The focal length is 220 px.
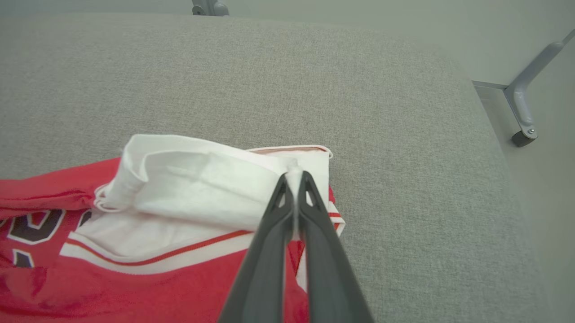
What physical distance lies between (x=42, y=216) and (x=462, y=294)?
32.7 centimetres

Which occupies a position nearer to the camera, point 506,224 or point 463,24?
point 506,224

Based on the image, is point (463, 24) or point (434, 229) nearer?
point (434, 229)

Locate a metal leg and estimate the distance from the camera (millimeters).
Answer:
(523, 103), 662 millimeters

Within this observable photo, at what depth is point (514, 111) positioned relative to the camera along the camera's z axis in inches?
26.62

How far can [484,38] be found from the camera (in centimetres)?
57.6

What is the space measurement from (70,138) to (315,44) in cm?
30.1

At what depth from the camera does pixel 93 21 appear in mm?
339

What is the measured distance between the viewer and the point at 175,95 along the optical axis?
23.7 cm

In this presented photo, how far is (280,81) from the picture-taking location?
9.97 inches

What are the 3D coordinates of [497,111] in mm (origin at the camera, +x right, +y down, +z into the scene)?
(716, -165, 725)

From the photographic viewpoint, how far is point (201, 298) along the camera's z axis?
0.134m

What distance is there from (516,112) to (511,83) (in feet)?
0.309

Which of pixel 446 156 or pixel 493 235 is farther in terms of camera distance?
pixel 446 156

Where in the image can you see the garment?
(179,179)

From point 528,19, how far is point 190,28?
0.799m

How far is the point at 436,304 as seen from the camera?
0.151m

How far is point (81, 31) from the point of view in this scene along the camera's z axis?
316mm

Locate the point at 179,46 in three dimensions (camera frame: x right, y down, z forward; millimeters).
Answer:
(-140, -150, 288)
